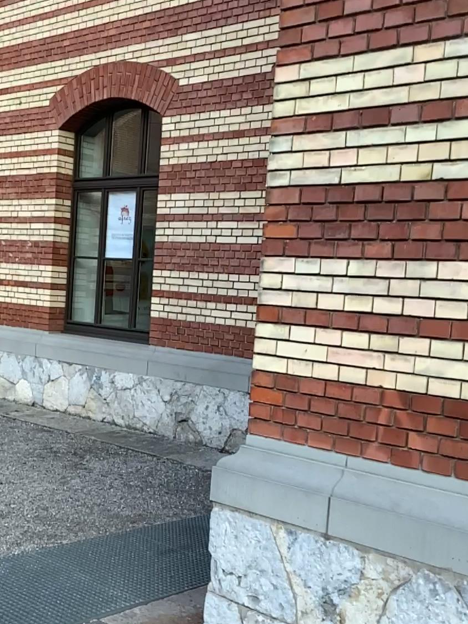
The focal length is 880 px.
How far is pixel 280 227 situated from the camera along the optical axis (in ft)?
12.4

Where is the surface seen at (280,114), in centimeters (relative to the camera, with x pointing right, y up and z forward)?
(20, 83, 382)

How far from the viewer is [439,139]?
329cm

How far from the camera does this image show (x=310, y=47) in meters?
3.68

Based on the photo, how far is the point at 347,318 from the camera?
11.5ft

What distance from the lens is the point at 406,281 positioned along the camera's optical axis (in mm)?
3354

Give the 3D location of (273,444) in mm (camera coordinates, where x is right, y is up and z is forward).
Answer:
(164, -557, 3730)

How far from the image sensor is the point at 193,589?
4714 millimetres

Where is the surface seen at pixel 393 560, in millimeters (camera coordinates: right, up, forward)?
(585, -912, 3250)

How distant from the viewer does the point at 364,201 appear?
3497 mm

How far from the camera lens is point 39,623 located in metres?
4.07

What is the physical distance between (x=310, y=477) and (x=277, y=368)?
48 cm

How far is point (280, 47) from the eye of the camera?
3810mm
